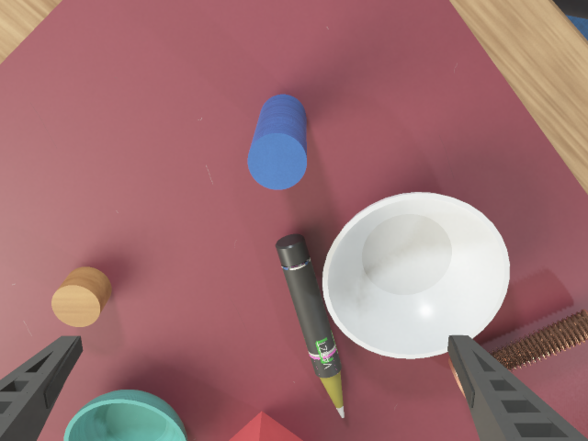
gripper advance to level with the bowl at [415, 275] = 19.6 centimeters
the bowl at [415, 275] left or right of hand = right
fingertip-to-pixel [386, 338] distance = 21.5 centimeters
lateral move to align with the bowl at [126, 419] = left: 11.2 centimeters
